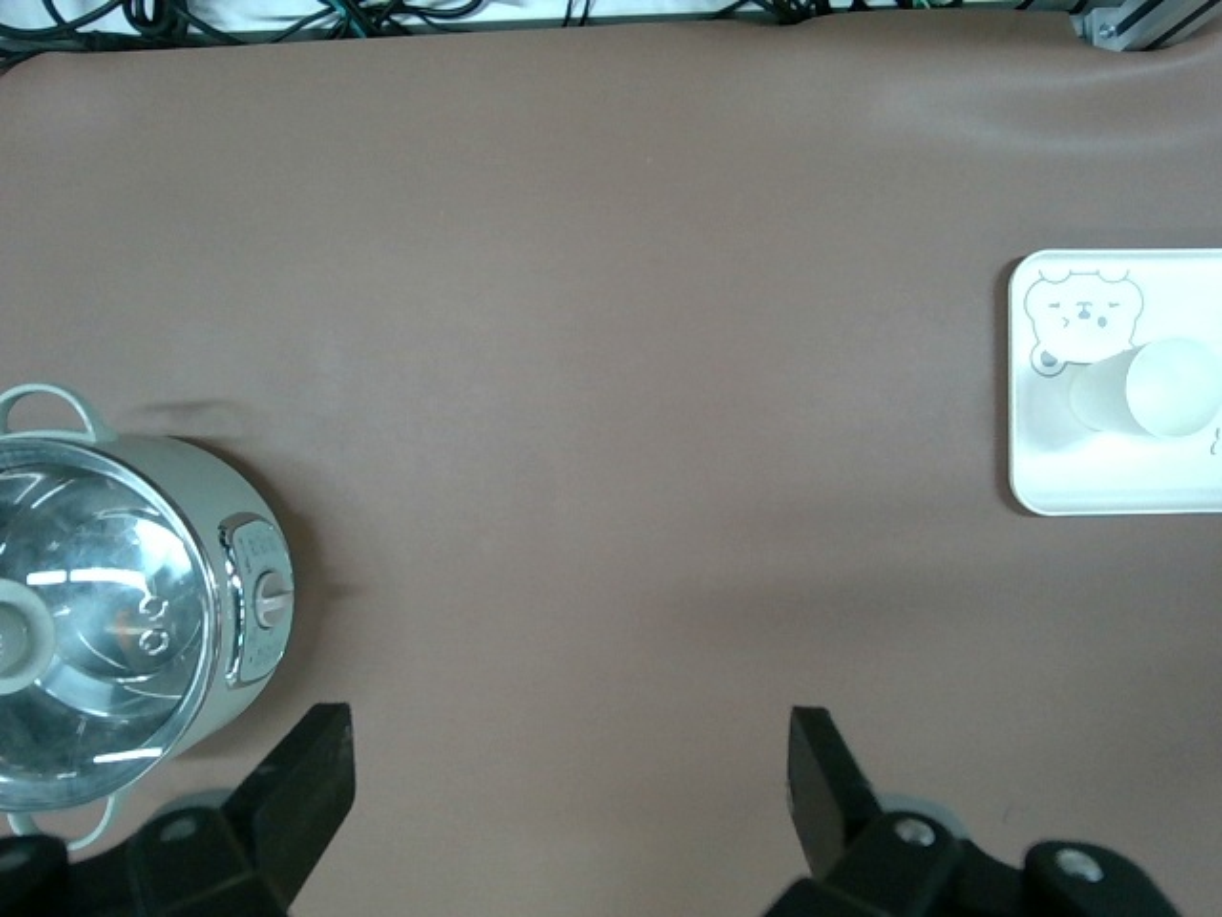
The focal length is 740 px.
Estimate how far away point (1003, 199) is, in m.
0.62
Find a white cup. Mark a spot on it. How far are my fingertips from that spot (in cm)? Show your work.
Where the fingertips would meet: at (570, 746), depth ≈ 16.4 cm
White cup: at (1156, 390), depth ≈ 53.6 cm
Forward = object depth − fingertip depth = 53.6 − 16.4 = 37.2 cm
Right of the fingertips ≈ 40.4 cm
Down from the fingertips ≈ -11.8 cm
Total distance = √(forward² + right² + down²) = √(37.2² + 40.4² + (-11.8)²) = 56.2 cm
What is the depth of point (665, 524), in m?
0.62
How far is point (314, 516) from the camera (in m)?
0.61
